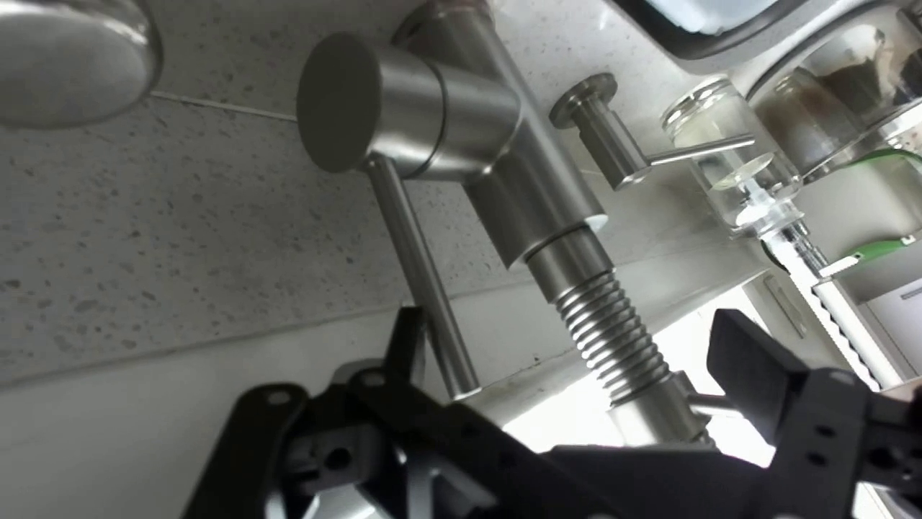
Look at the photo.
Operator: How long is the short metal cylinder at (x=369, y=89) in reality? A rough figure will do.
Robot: 5 centimeters
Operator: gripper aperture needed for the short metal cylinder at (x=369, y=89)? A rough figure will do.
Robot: 3 centimeters
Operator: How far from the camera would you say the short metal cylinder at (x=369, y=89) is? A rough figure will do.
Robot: 16 centimeters
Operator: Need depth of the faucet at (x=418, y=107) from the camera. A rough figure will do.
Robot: 17 centimeters
